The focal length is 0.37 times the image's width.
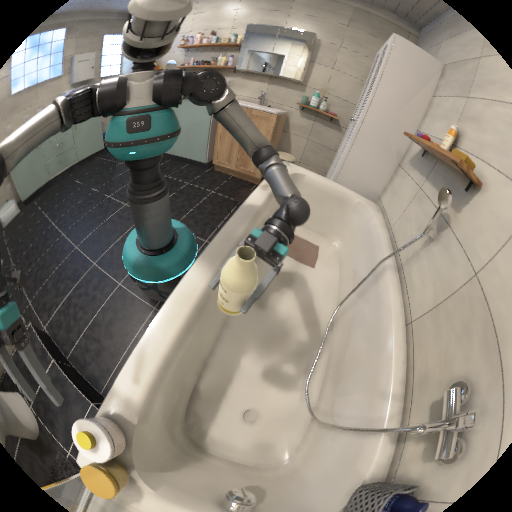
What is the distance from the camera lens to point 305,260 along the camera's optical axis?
1171 mm

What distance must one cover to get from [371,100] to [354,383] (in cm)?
150.5

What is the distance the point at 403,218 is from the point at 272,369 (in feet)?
3.263

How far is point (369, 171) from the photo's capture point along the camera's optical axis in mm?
1089

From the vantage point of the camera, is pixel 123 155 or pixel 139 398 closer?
pixel 139 398

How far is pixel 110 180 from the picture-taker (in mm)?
1600

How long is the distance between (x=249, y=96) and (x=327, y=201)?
159.3 centimetres

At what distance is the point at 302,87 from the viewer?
1388mm

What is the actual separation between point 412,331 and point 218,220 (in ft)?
4.742

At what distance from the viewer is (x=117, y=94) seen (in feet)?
0.806

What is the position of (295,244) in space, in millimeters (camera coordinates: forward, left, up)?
(1245, -262, 76)

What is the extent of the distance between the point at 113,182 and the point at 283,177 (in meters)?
2.085

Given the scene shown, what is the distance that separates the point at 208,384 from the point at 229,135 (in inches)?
79.97

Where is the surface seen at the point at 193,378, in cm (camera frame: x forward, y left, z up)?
(59.5, 23.7, -46.5)

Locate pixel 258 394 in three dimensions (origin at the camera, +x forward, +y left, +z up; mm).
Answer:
(639, -10, -567)

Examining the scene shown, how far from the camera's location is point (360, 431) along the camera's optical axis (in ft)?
1.036

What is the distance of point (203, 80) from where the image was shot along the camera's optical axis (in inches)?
12.75

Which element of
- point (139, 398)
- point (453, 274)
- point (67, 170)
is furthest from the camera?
point (67, 170)

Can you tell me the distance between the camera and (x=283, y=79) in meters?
1.381

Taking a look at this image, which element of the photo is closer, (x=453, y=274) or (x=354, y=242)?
(x=453, y=274)

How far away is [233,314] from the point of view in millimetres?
386

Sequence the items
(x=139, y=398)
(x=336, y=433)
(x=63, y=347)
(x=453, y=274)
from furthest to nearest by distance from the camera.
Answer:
(x=63, y=347), (x=336, y=433), (x=453, y=274), (x=139, y=398)

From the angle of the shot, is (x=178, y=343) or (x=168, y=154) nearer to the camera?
(x=178, y=343)
